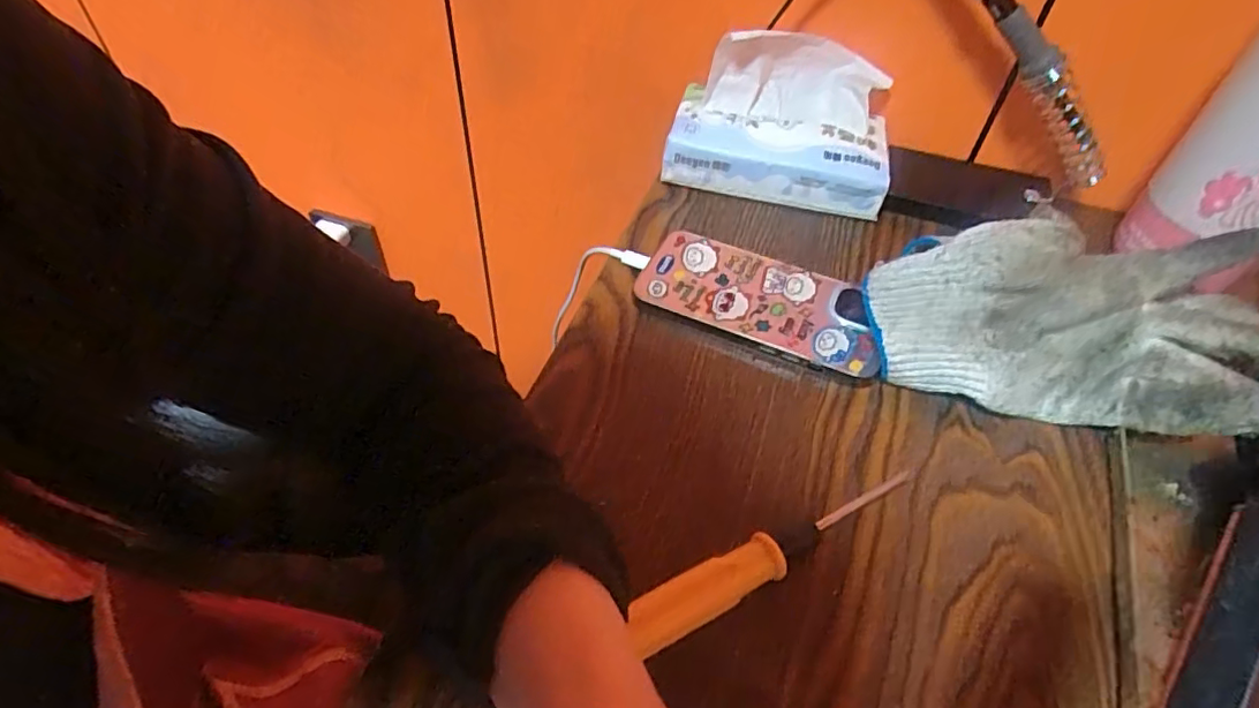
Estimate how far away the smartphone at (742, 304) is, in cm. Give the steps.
Edges: (635, 277), (880, 358)
Physical size parallel to the image plane ~ 14.9 cm
Apparent size = sqrt((880 - 635)**2 + (358 - 277)**2) = 258 px
Focal length ~ 650 px
Distance from the camera = focal length * physical size / apparent size = 650 * 14.9 / 258 = 37.5 cm
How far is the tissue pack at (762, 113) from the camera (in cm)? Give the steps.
Edges: (665, 138), (890, 178)
Physical size parallel to the image plane ~ 15.5 cm
Apparent size = sqrt((890 - 665)**2 + (178 - 138)**2) = 229 px
Distance from the camera = focal length * physical size / apparent size = 650 * 15.5 / 229 = 44.0 cm
